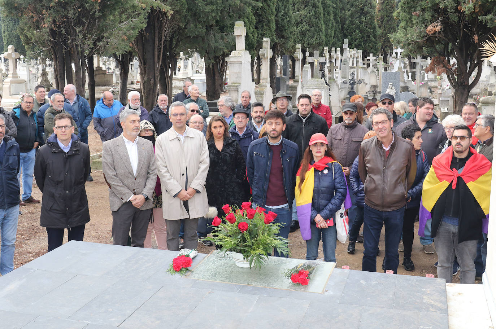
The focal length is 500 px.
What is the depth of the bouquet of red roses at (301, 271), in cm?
381.8
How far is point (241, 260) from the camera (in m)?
4.03
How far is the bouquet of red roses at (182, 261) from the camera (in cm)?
400.4
